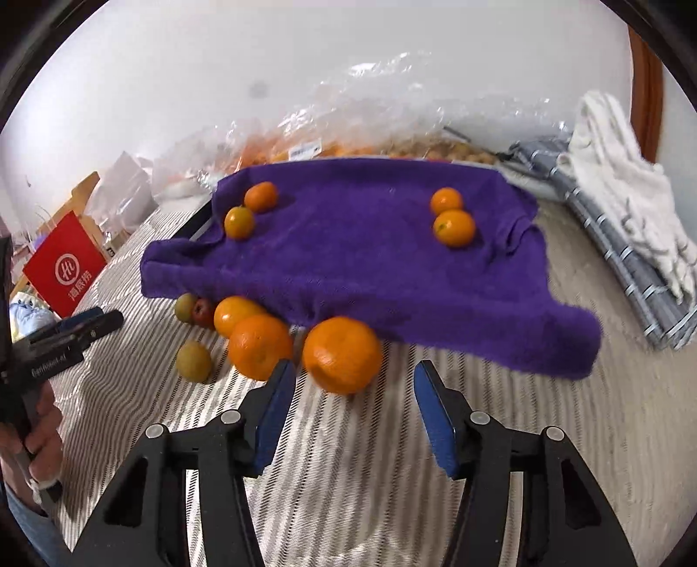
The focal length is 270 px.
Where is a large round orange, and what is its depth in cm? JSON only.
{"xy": [342, 354], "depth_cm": 11.7}
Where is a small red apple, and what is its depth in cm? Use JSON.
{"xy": [202, 312], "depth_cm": 17.8}
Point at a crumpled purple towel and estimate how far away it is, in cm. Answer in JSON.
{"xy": [370, 271], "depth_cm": 20.1}
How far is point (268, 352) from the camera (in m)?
0.14
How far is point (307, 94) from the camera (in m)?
0.35
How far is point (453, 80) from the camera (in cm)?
25.8
